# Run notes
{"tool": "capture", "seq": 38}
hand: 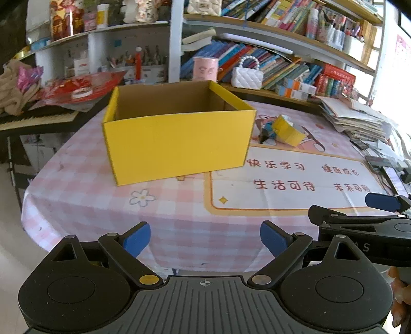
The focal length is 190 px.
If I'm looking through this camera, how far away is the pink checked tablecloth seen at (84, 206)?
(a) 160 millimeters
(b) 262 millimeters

(b)

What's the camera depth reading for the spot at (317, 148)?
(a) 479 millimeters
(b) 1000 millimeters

(a)

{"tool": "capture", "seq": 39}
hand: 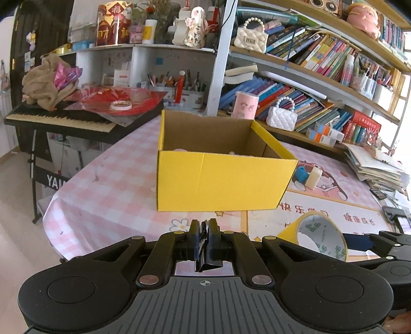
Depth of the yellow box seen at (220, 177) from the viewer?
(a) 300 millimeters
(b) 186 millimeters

(a)

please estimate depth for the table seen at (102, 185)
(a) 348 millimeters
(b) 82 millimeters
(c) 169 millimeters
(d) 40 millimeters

(a)

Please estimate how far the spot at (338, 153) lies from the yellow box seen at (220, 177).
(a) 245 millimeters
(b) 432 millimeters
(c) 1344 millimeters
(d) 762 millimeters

(d)

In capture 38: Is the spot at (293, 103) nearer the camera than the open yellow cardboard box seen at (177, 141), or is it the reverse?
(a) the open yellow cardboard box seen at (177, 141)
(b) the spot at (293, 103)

(a)

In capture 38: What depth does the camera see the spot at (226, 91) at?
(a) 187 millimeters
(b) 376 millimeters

(b)

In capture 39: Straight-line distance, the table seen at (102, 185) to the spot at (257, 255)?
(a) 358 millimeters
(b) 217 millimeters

(a)

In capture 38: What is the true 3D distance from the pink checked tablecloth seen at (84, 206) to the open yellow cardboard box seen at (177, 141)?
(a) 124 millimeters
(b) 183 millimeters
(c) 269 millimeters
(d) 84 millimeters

(b)

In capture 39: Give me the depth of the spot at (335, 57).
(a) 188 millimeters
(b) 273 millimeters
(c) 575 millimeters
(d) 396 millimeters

(c)

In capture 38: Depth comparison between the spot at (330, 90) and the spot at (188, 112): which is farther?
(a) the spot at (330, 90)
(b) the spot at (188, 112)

(a)

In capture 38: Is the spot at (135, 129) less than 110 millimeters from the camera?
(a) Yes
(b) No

(b)

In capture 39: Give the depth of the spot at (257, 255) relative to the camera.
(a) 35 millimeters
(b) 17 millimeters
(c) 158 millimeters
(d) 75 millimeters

(d)

